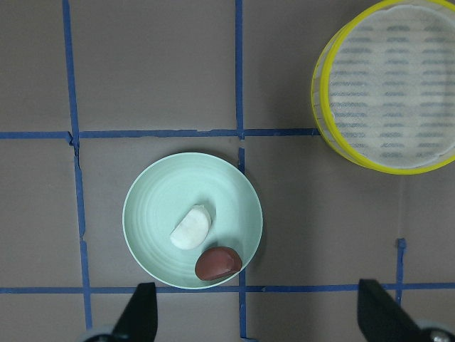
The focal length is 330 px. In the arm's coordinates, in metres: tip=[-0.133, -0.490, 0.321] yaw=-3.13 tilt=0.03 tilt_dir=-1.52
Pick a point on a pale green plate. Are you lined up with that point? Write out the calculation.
Pale green plate: at (182, 181)
Spot straight below the gripper: (240, 193)
Offset right in the picture ≈ -0.084 m
Offset up in the picture ≈ 0.020 m
Picture right, in the arm's axes = (cos(yaw), sin(yaw)) = (cos(-3.13), sin(-3.13)) = (-1.000, -0.012)
Picture up, in the arm's axes = (-sin(yaw), cos(yaw)) = (0.012, -1.000)
Move = offset right * picture right + offset up * picture up = -0.084 * (-1.000, -0.012) + 0.020 * (0.012, -1.000) = (0.084, -0.019) m
New position = tip + move = (-0.133, -0.490) + (0.084, -0.019) = (-0.049, -0.509) m
Distance to move = sqrt(0.084^2 + (-0.019)^2) = 0.086 m
Lined up (within 0.02 m)? 0.086 >= 0.02, so no
